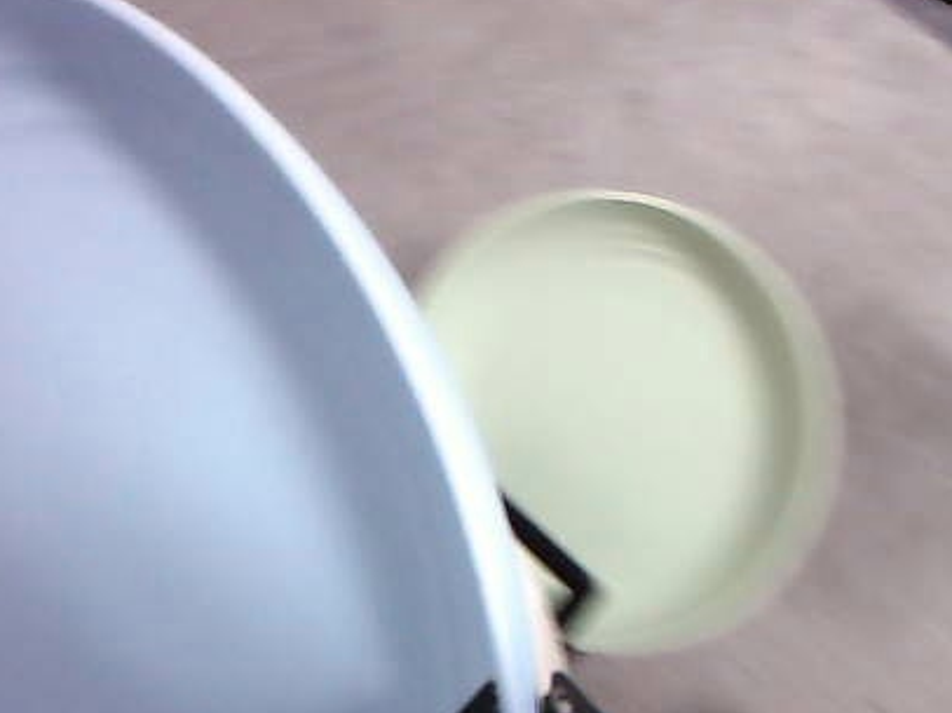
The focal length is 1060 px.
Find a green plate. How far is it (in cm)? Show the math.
Location: (643, 369)
Endpoints: (567, 193), (749, 610)
Span in the image = √((749 - 567)² + (610 - 193)²) = 455 px
Physical span ≈ 18.7 cm
Distance from the camera = focal length × physical span / span in the image = 1060 × 18.7 / 455 = 43.6 cm
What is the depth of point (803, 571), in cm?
55.7
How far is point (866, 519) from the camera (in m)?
0.584
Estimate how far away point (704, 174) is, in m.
0.696
